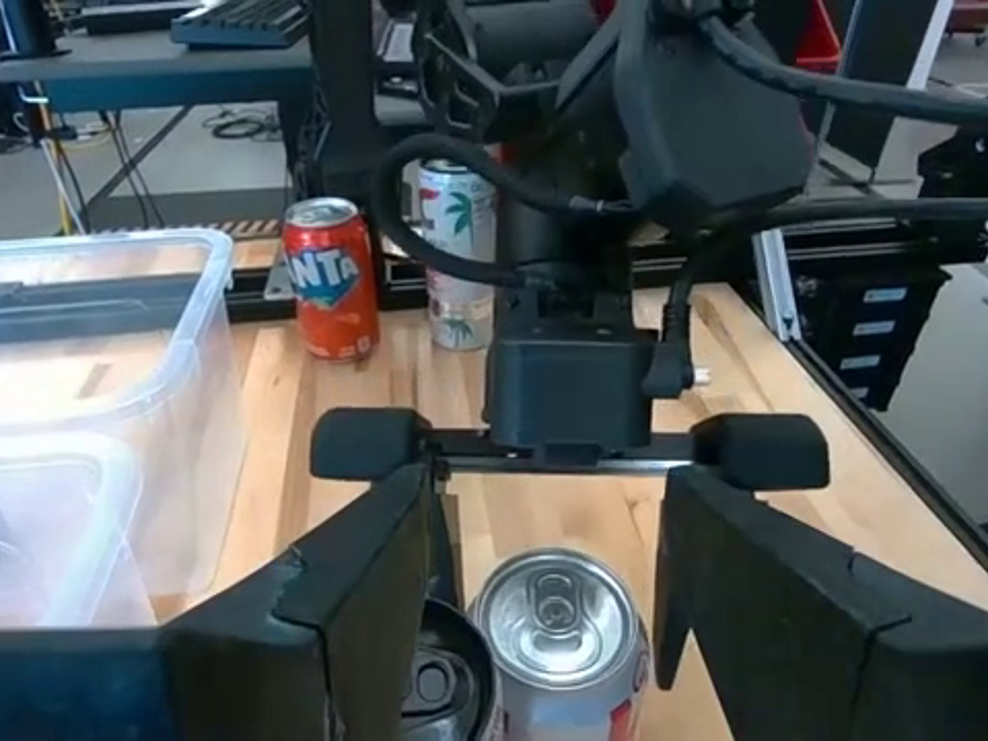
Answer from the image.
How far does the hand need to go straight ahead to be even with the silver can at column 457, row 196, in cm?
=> 41.3 centimetres more.
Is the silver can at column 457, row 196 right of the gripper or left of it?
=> Left.
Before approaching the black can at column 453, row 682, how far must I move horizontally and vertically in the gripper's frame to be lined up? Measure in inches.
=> Shift 0.8 inches to the left and 3.0 inches down.
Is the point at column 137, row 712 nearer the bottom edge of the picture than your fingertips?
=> Yes.
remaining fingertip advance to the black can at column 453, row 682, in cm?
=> About 3.6 centimetres along the axis.
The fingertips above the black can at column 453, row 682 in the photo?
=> Yes.
